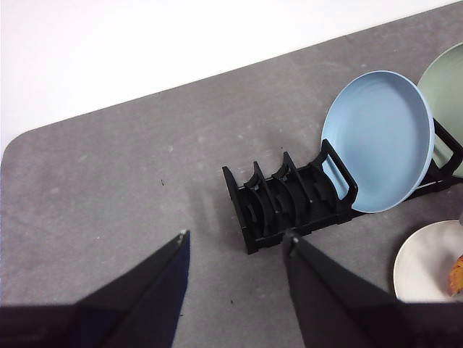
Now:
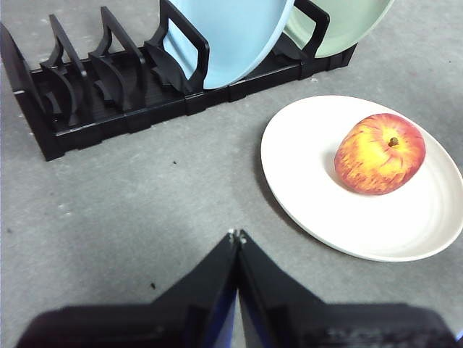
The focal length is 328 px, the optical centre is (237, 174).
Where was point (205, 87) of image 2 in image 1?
[352, 208]
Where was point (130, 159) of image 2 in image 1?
hidden
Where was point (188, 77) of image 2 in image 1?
[340, 198]
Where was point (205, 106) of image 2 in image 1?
[352, 217]
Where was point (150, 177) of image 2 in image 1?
hidden
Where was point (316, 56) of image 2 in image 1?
[453, 174]
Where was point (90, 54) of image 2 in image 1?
[272, 175]
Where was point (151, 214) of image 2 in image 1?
hidden
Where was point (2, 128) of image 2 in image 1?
[223, 227]
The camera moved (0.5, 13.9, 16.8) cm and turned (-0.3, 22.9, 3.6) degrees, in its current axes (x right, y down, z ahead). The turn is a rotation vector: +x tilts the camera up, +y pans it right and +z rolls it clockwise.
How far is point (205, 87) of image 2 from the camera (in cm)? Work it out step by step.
Match in image 1: (352, 208)
Lens distortion: small
With the camera's turn undone = (352, 208) rotated by (0.3, -22.9, -3.6) degrees = (218, 202)
Shift in y = 202 − 87 = 115 px
Pixels from centre = 202 − 174 = 28 px
Depth = (focal length × move down − pixels from centre × move ahead) / shift = (328 × 13.9 − 28 × 16.8) / 115 = (4559.2 − 470.4) / 115 = 4088.8 / 115 = 35.6 cm
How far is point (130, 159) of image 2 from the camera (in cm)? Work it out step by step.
Match in image 1: hidden, so can't triangulate
Estimated depth ≈ 32.5 cm
